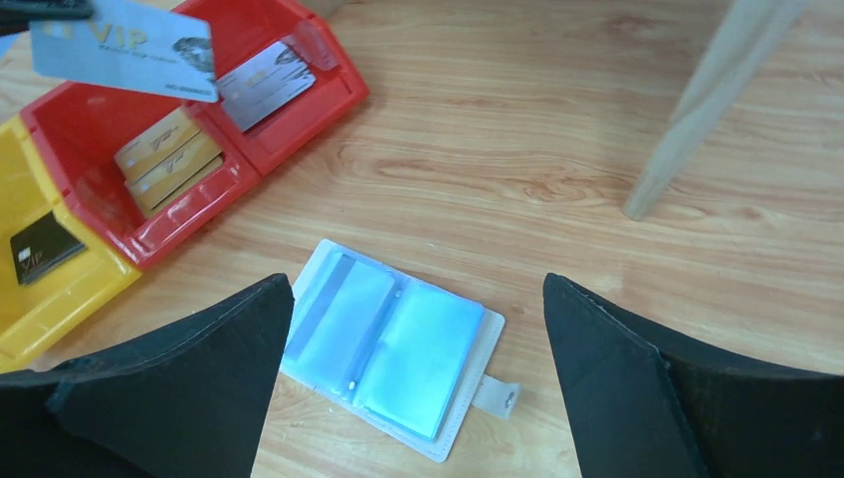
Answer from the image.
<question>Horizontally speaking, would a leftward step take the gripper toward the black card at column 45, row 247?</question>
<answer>Yes</answer>
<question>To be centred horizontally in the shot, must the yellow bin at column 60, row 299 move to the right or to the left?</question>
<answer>Right</answer>
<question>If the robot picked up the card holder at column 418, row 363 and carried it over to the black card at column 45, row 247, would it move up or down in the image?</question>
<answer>Up</answer>
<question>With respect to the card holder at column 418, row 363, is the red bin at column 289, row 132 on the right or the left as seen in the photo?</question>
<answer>Left</answer>
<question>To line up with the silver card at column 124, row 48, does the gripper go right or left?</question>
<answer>Left</answer>
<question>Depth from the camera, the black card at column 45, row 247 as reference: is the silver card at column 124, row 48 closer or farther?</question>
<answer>Closer</answer>
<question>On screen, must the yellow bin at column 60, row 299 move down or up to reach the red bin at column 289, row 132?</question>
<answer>Up</answer>
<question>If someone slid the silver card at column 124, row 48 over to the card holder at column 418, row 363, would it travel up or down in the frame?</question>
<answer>Down</answer>
